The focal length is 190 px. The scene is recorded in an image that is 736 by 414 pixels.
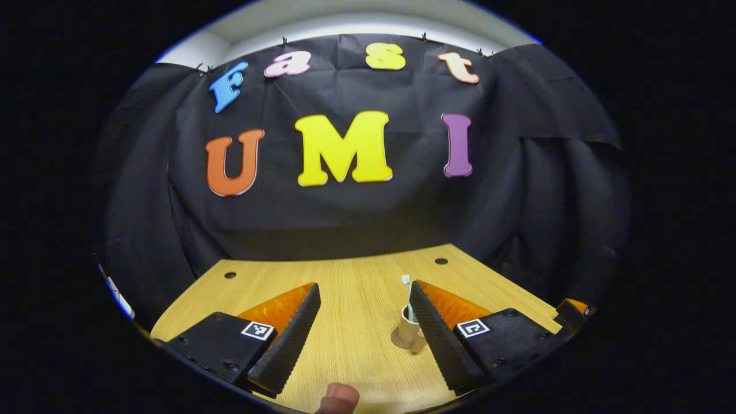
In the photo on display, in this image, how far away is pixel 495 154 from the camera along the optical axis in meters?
0.565

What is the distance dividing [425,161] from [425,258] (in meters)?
0.364

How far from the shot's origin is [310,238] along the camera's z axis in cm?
56.6

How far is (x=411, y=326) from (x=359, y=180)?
0.444m

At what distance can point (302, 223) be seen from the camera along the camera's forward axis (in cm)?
54.7

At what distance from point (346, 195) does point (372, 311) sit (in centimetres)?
37.0

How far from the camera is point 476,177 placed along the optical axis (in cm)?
59.7

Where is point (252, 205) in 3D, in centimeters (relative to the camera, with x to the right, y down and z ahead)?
(-36.6, -2.1, 51.4)

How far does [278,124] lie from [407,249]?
2.126 ft

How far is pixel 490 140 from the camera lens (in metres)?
0.552

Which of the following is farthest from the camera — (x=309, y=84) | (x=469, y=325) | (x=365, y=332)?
(x=309, y=84)

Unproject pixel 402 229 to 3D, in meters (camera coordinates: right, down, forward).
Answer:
(0.124, 0.068, 0.608)

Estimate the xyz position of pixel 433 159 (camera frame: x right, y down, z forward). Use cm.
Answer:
(21.7, -19.0, 54.4)

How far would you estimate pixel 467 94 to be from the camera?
1.543 ft

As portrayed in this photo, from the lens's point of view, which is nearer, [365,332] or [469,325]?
[469,325]

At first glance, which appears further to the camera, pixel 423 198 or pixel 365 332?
pixel 423 198

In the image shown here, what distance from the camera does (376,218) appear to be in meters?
0.579

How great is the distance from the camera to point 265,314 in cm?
8.3

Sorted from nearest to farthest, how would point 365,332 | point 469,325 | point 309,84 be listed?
point 469,325, point 365,332, point 309,84

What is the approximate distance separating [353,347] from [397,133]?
622mm

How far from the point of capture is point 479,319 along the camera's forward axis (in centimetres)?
6.4

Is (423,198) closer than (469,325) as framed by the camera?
No

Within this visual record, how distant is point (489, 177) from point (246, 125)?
0.915m
